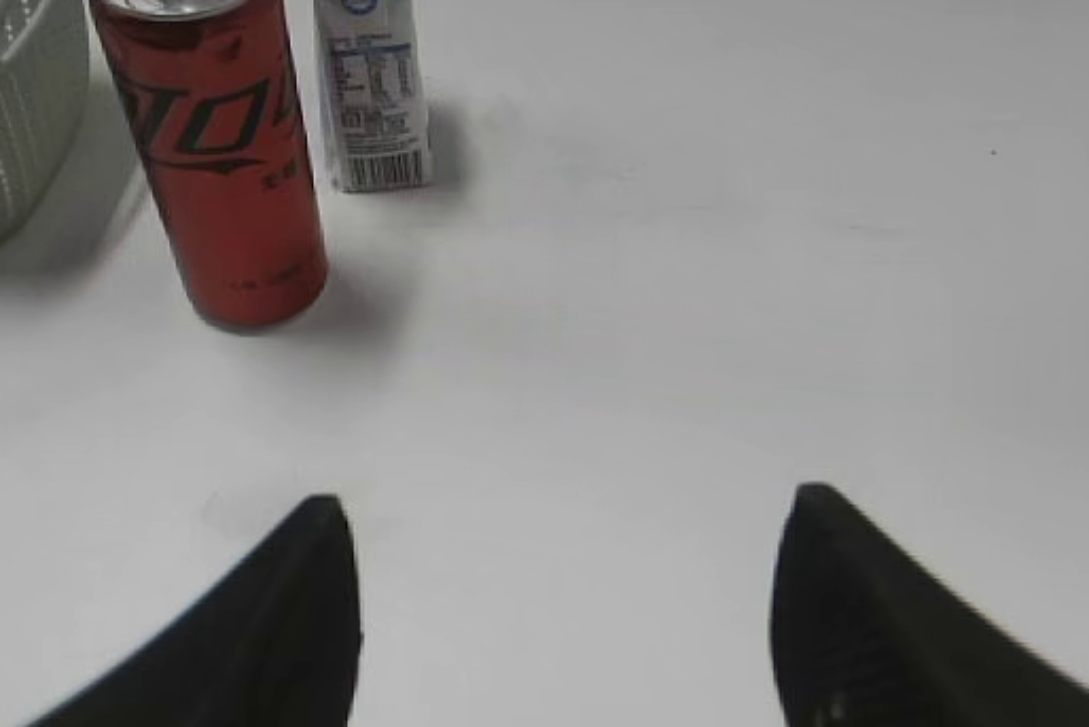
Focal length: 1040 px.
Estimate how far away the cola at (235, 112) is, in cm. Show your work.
True size ≈ 5.3 cm
Edge pixels: (137, 147), (297, 91)
Size in pixels = √((297 − 137)² + (147 − 91)²) = 170 px
Depth = focal length × true size / size in pixels = 1040 × 5.3 / 170 = 32.4 cm
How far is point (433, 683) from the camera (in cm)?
31.4
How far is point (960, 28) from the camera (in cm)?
55.5
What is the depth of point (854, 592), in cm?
9.4
